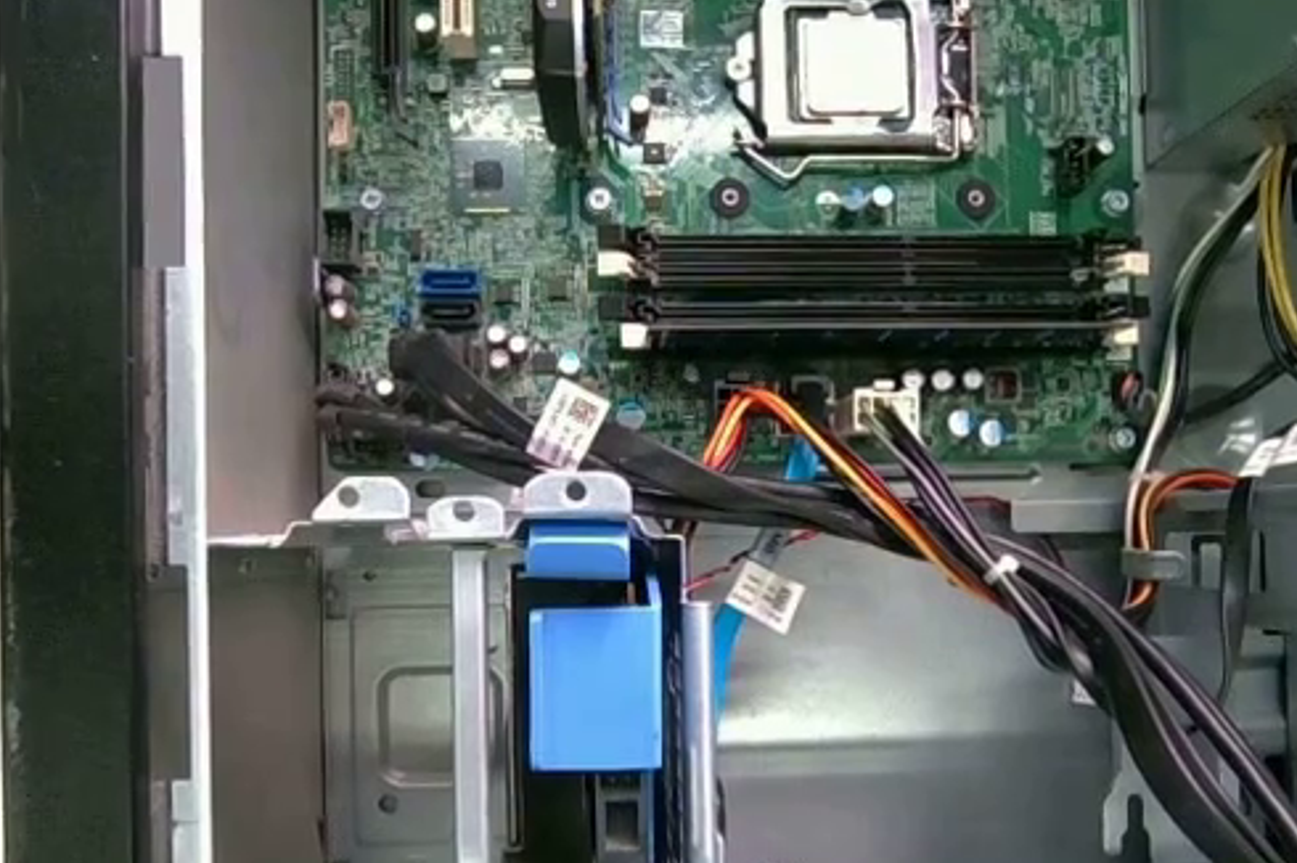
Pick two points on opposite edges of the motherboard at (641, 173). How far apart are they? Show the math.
Actual span ~ 24.4 cm
Opposite edges: (324, 173), (1134, 173)
Span in pixels = 1134 - 324 = 810 px
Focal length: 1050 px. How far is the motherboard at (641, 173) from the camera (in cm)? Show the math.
Depth = focal length * actual span / span in pixels = 1050 * 24.4 / 810 = 31.6 cm
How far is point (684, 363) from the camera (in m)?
0.31
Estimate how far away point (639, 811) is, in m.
0.17
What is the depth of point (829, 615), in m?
0.33
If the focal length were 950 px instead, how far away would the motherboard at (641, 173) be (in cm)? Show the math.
Depth = focal length * actual span / span in pixels = 950 * 24.4 / 810 = 28.6 cm
